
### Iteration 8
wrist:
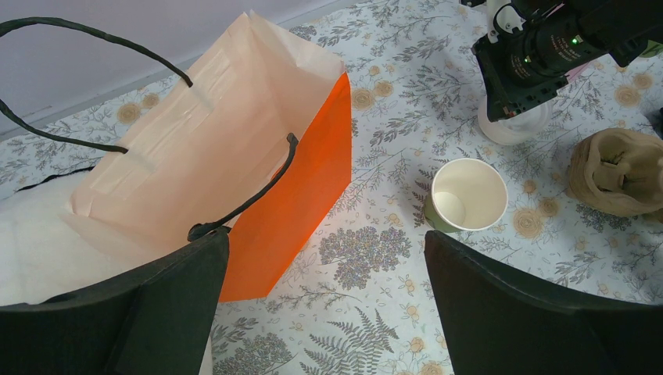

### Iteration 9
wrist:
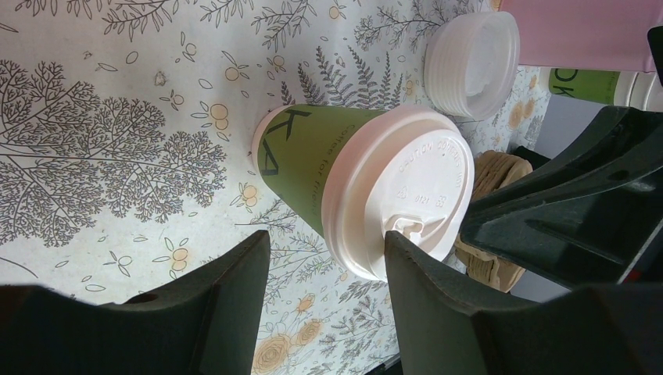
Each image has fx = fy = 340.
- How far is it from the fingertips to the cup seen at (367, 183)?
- Roughly 3.1 centimeters
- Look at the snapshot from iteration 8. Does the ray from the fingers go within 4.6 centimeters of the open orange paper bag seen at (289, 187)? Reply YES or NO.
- NO
